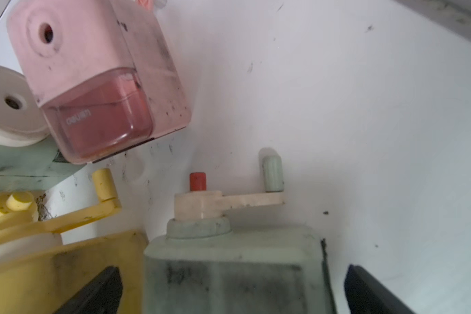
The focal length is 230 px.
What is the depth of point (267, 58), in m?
0.153
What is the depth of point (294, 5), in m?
0.151
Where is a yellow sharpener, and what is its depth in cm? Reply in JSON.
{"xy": [25, 277], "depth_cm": 9.5}
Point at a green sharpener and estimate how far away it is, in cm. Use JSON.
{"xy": [237, 309], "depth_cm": 8.4}
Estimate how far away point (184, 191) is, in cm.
16.0
